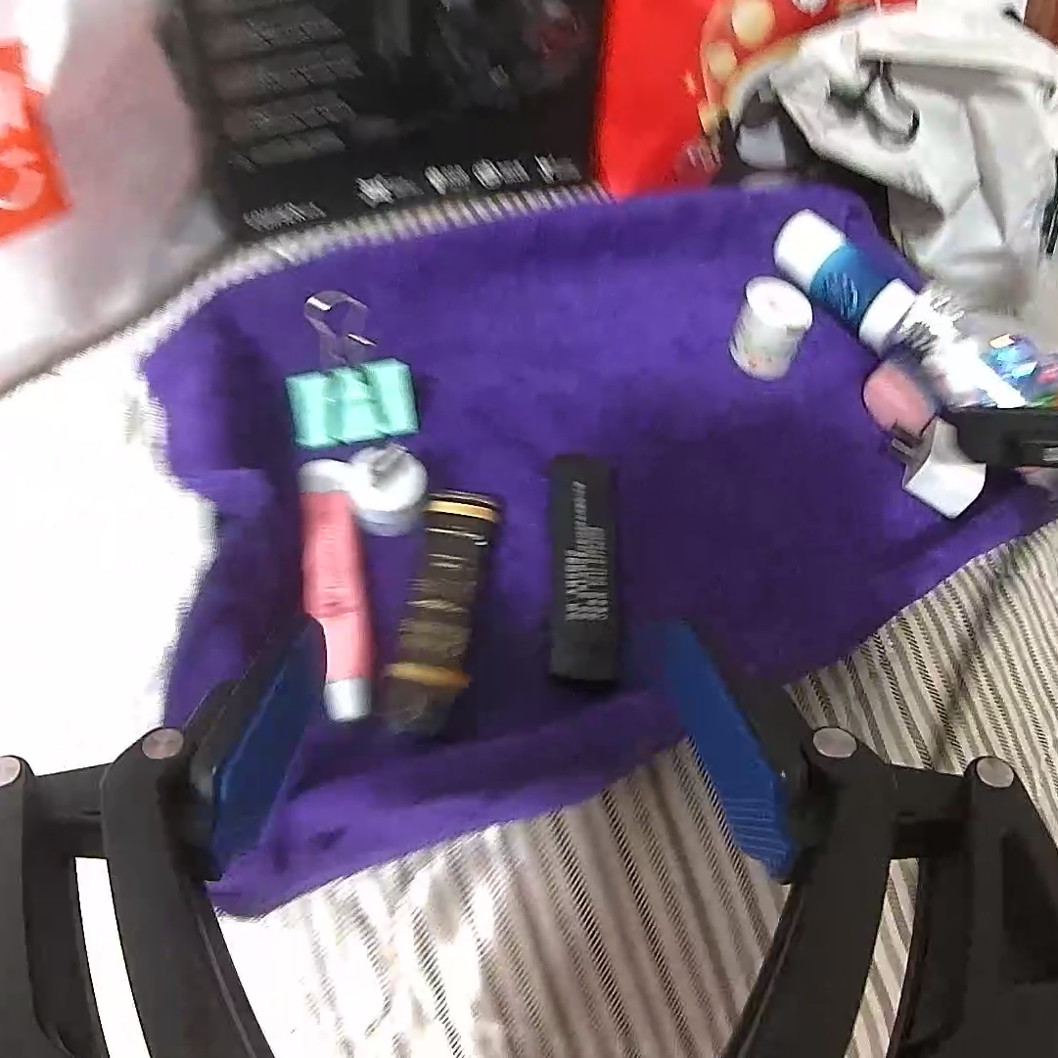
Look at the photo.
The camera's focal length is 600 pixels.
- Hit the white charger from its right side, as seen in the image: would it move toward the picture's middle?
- Yes
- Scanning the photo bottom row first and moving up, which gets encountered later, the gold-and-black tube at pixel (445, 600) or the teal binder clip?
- The teal binder clip
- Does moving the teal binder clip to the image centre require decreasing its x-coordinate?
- No
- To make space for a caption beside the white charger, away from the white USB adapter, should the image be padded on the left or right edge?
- Right
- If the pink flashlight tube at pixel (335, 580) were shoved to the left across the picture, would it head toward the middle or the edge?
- The edge
